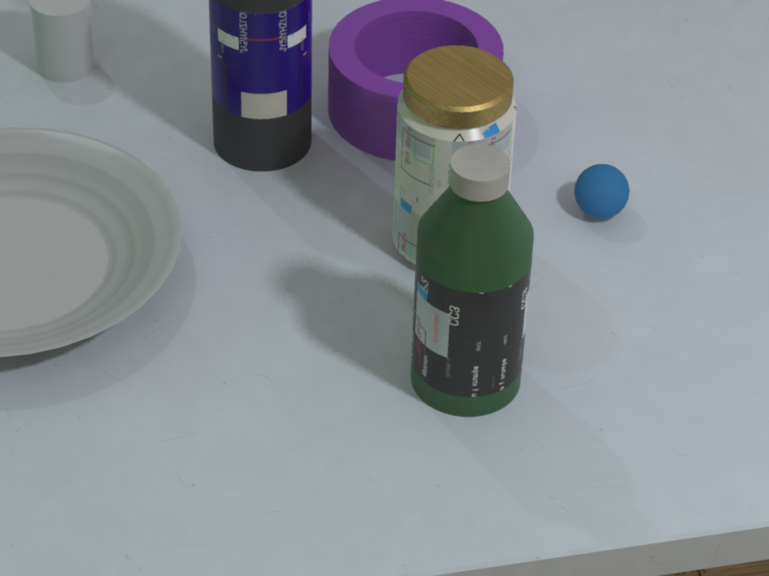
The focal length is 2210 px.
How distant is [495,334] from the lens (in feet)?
3.75

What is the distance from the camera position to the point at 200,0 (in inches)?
57.68

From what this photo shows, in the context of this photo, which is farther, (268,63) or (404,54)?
(404,54)

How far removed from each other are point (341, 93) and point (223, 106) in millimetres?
75

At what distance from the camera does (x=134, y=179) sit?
1.29 metres

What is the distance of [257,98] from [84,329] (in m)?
0.19

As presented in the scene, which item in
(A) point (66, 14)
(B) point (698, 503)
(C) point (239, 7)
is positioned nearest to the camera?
(B) point (698, 503)

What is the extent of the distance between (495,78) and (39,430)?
0.31m

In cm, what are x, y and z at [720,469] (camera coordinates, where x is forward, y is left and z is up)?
(115.8, -17.6, -9.5)

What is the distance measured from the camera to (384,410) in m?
1.18

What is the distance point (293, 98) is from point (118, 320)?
19.2 centimetres

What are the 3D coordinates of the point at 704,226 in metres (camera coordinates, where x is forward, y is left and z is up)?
(1.304, -0.189, 0.036)

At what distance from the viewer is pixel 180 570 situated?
3.598ft

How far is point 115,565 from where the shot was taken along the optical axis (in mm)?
1098

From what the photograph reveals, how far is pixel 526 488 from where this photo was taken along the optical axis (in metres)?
1.14

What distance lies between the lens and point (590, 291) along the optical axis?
4.131 feet

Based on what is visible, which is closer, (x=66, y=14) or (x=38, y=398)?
(x=38, y=398)
